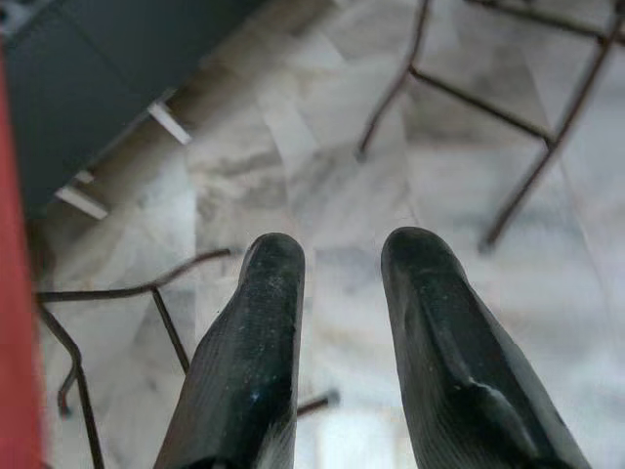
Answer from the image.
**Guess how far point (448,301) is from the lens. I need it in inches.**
2.6in

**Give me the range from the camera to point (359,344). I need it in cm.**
82.2cm

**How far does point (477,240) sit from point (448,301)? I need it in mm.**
803mm

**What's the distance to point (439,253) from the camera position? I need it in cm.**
8.4cm

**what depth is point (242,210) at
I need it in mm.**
1117mm

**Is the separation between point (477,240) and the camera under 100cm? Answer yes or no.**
yes

